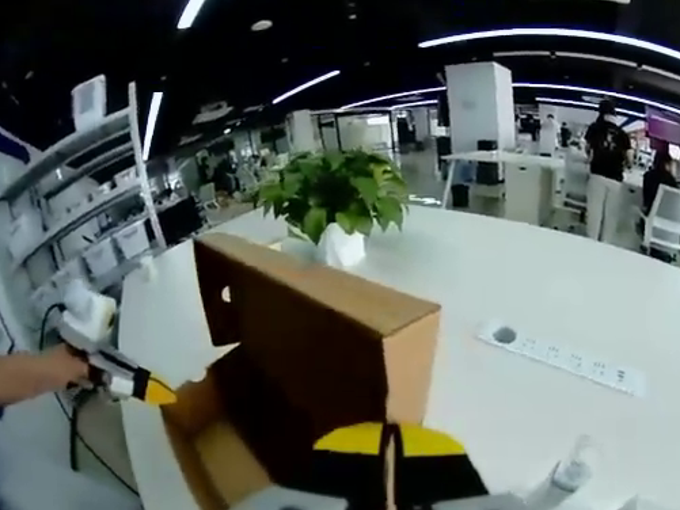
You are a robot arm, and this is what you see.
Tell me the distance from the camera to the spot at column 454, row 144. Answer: 5.05 m
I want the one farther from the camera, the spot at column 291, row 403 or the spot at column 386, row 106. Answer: The spot at column 386, row 106
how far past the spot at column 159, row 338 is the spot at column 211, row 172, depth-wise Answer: 5.23 m
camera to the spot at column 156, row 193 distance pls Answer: 5.22 m
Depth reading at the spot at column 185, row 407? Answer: 0.31 m
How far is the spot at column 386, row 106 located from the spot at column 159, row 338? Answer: 6.74 m
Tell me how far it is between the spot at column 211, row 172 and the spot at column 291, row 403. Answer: 6.57 m
